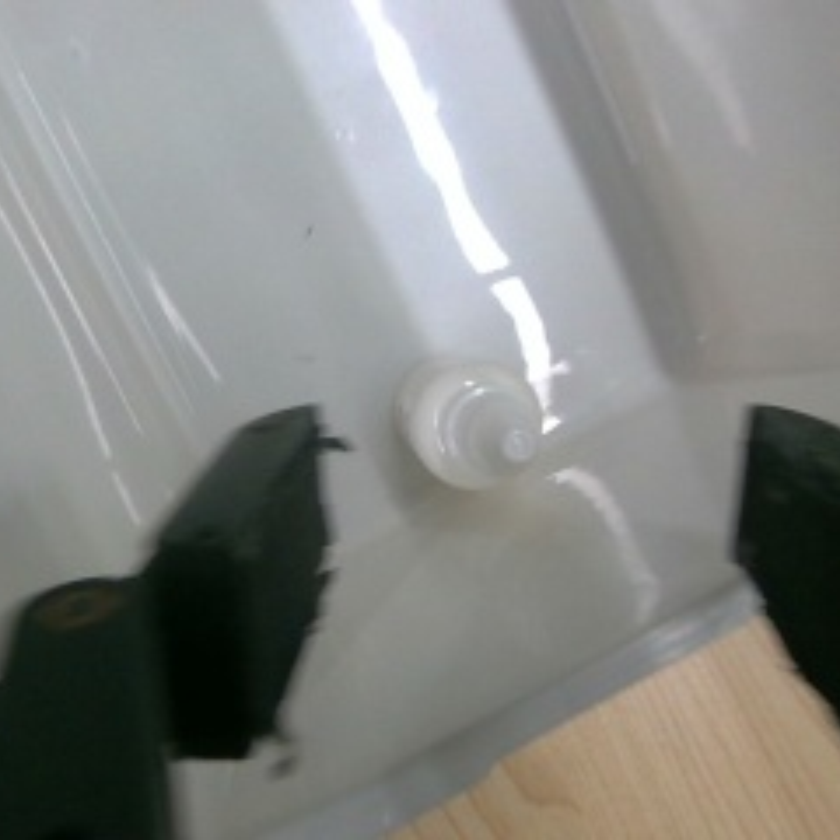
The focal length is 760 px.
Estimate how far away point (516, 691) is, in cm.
10.8
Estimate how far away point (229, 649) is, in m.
0.073
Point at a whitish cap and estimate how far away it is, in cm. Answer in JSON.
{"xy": [470, 425], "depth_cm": 20.1}
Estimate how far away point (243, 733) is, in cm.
7.5
